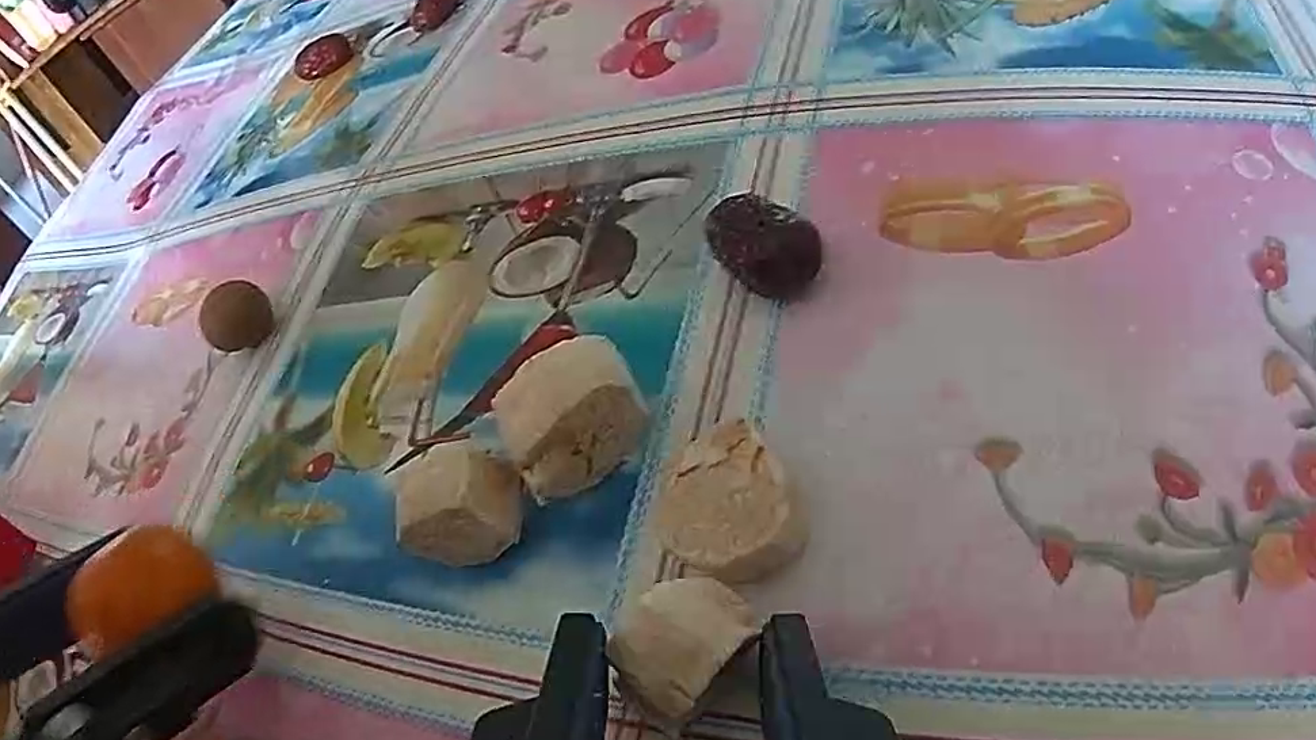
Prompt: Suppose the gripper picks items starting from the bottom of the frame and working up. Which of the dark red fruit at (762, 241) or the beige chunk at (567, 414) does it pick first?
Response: the beige chunk

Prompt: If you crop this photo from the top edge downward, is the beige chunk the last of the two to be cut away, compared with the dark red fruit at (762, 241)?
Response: yes

